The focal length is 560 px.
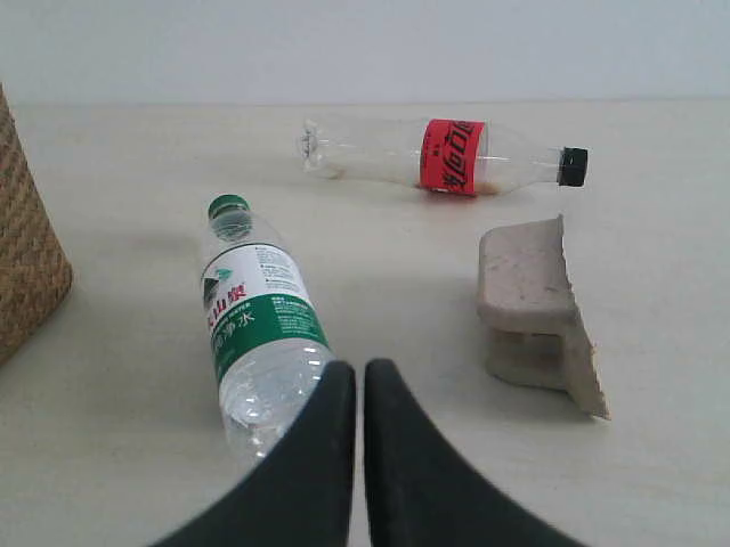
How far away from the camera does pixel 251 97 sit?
0.707m

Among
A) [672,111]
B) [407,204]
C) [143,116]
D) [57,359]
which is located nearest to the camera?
[57,359]

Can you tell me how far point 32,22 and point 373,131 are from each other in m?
0.496

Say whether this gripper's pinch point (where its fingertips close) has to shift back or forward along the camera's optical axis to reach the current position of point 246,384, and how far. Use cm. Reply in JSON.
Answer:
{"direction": "forward", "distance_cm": 15.9}

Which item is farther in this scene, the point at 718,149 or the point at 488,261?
the point at 718,149

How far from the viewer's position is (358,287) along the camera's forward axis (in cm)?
40.8

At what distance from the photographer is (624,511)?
26.5 centimetres

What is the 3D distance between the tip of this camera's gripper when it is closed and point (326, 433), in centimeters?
3.5

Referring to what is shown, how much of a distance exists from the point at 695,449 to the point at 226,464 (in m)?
0.241

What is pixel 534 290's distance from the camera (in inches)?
12.13

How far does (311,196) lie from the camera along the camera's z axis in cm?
51.5

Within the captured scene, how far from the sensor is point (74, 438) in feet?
1.063

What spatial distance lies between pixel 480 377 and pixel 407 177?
21.5 cm

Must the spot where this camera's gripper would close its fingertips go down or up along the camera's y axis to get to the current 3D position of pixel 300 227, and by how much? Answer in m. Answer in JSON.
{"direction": "up", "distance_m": 0.051}

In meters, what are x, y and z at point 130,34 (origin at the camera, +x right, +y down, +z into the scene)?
(-0.282, -0.262, 0.689)

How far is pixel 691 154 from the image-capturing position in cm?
51.4

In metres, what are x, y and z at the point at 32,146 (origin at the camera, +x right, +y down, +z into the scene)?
(-0.383, -0.121, 0.658)

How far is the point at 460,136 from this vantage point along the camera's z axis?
46.0 centimetres

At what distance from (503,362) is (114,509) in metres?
0.222

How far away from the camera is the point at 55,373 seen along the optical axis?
0.365m

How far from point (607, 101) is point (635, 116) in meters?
0.044

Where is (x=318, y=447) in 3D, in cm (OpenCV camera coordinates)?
(-0.6, 2.9, 8.2)

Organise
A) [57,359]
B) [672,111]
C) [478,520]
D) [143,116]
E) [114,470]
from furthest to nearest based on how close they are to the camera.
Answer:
1. [143,116]
2. [672,111]
3. [57,359]
4. [114,470]
5. [478,520]

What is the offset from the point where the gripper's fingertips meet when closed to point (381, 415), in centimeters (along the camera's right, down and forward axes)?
(0.4, -0.5, -2.8)

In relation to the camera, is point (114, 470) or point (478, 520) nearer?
point (478, 520)

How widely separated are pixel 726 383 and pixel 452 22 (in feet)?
1.470
